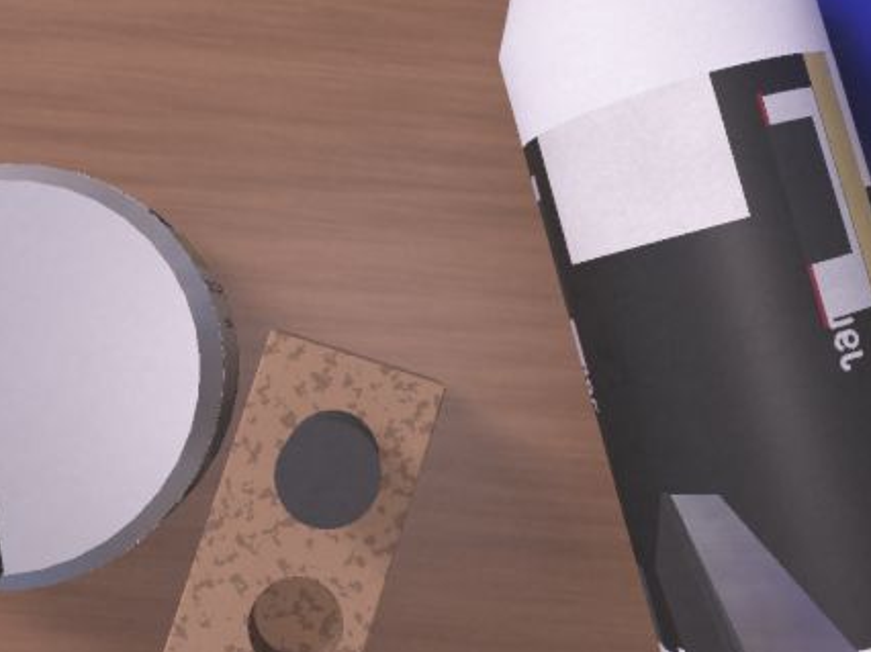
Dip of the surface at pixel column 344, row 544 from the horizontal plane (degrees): 0 degrees
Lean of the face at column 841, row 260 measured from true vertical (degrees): 71 degrees
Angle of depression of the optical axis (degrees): 86 degrees
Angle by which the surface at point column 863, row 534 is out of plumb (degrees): 89 degrees
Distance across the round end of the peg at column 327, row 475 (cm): 1.9 centimetres
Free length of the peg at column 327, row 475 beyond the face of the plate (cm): 2.5 centimetres
